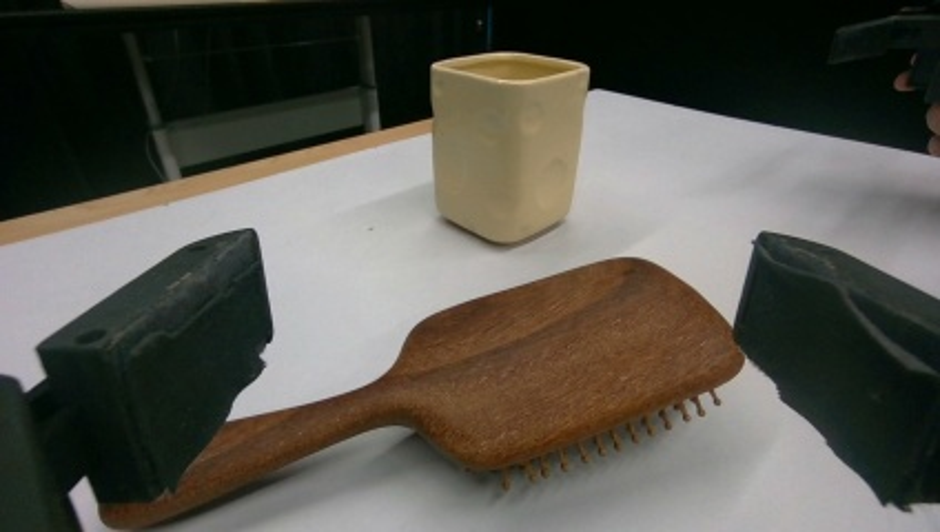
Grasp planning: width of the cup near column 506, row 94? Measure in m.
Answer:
0.099
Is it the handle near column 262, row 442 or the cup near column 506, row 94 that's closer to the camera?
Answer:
handle
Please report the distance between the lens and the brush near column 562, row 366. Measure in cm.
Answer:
17.6
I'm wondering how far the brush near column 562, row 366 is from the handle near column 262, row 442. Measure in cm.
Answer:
11.0
